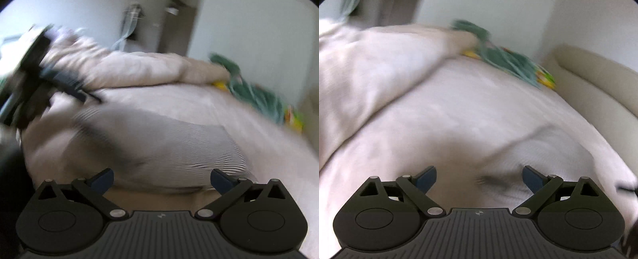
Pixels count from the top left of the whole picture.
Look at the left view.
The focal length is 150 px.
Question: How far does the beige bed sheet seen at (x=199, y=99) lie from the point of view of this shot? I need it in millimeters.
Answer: 660

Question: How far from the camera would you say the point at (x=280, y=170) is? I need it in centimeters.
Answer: 31.4

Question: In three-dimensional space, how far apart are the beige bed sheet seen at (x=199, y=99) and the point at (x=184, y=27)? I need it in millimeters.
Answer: 3495

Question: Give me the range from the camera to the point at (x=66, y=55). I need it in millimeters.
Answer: 369

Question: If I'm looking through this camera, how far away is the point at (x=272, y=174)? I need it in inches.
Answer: 11.4

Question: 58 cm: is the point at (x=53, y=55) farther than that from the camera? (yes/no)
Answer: No

